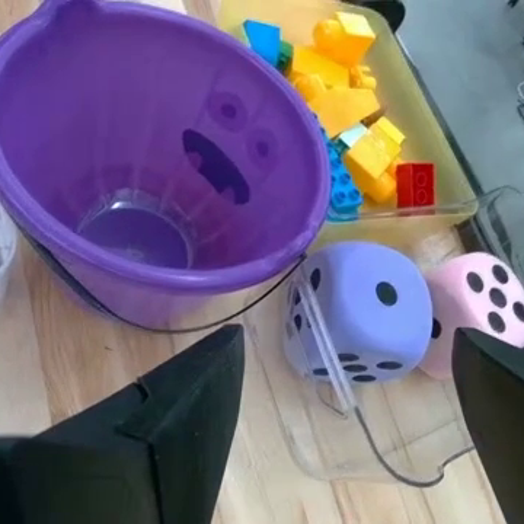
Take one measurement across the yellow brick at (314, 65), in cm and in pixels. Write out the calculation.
Real size ~ 6.0 cm
Edge pixels: (293, 60), (348, 75)
Apparent size = sqrt((348 - 293)**2 + (75 - 60)**2) = 57 px
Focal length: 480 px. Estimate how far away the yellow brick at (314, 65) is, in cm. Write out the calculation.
Depth = focal length * real size / apparent size = 480 * 6.0 / 57 = 50.5 cm
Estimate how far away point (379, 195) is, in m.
0.446
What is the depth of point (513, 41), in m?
3.110
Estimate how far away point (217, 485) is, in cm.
8.8
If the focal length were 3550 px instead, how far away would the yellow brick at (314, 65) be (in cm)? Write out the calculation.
Depth = focal length * real size / apparent size = 3550 * 6.0 / 57 = 373.7 cm
